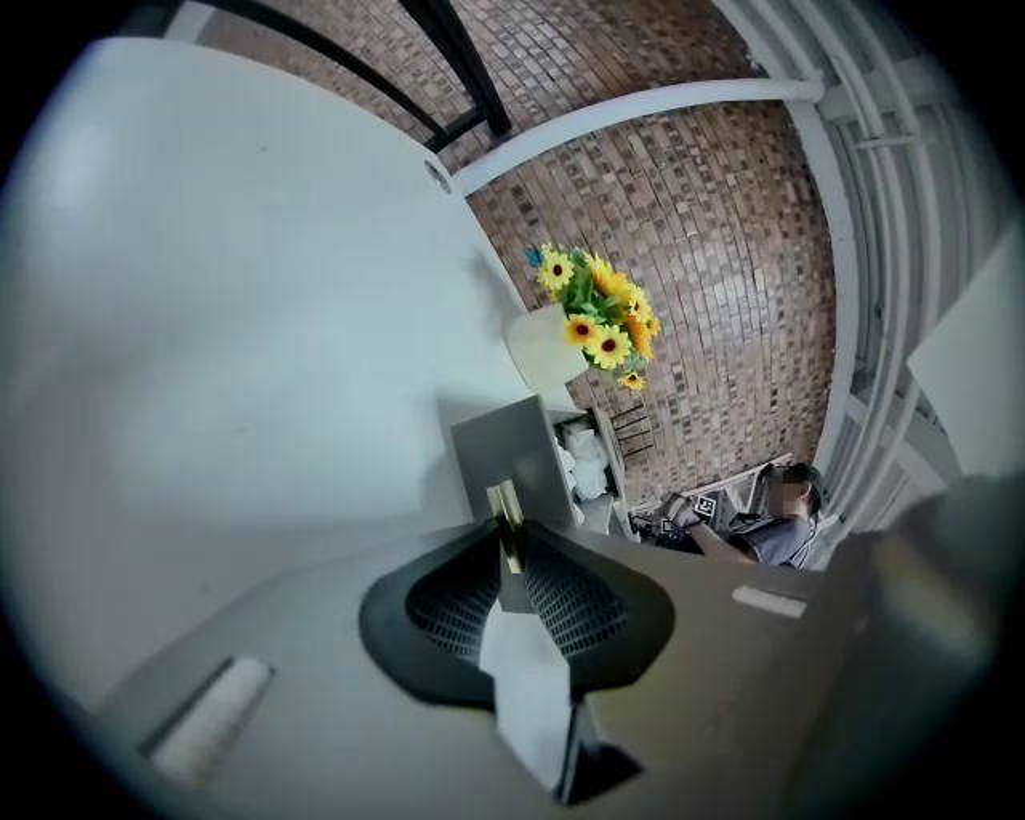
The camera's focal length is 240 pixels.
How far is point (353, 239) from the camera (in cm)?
11.8
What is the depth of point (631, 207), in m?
0.744
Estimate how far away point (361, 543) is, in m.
0.080
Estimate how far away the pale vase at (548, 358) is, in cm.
28.3
